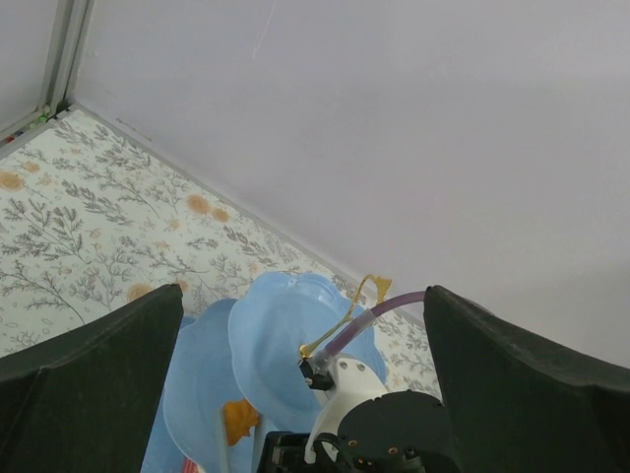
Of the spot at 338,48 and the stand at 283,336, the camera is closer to the stand at 283,336.
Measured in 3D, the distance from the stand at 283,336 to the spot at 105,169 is 42.3 centimetres.
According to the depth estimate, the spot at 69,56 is 61.9 centimetres from the camera.
